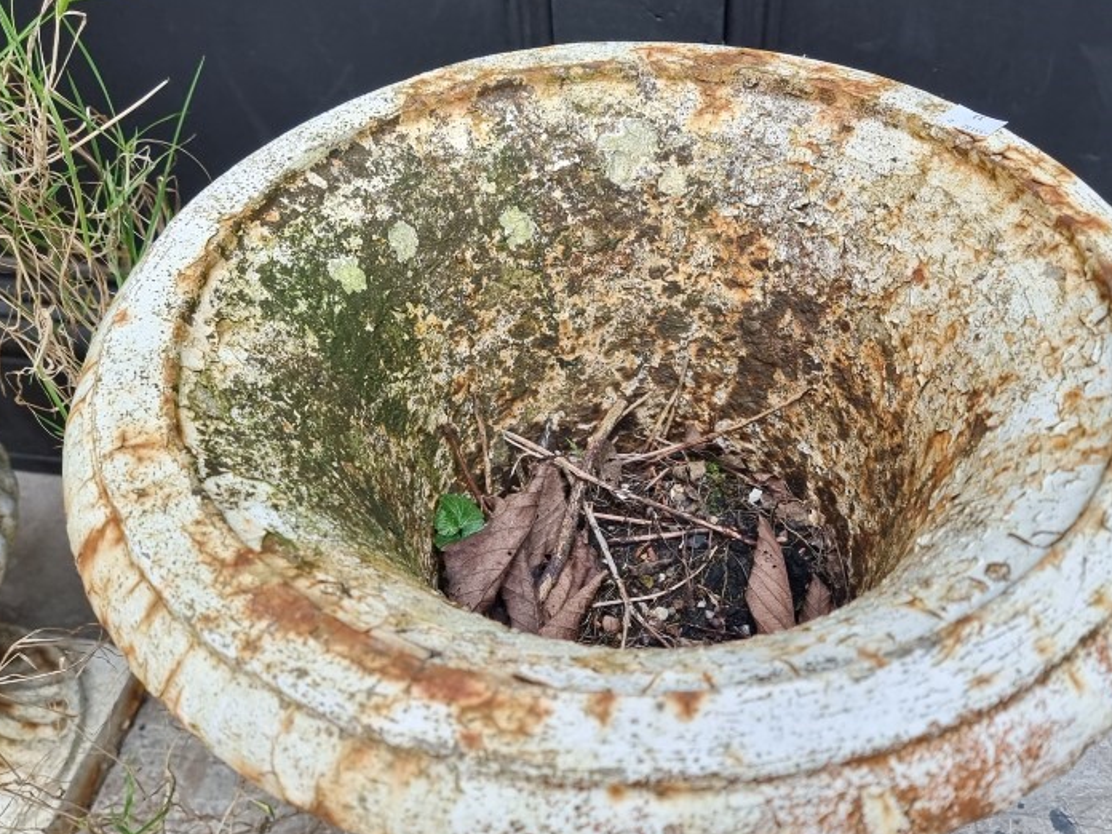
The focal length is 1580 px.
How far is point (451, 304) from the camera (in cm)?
70.2
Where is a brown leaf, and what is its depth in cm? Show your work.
Pixel: (770, 583)
Opposite edges: (761, 520), (777, 630)
Apparent size = √((777 − 761)² + (630 − 520)²) = 111 px
Physical size ≈ 5.3 cm
Distance = focal length × physical size / apparent size = 1580 × 5.3 / 111 = 75.4 cm
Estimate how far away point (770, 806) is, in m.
0.492
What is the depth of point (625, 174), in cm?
70.6
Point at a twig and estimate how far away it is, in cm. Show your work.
Pixel: (625, 492)
Opposite edges: (504, 436), (753, 545)
Apparent size = √((753 − 504)² + (545 − 436)²) = 272 px
Physical size ≈ 13.0 cm
Distance = focal length × physical size / apparent size = 1580 × 13.0 / 272 = 75.5 cm
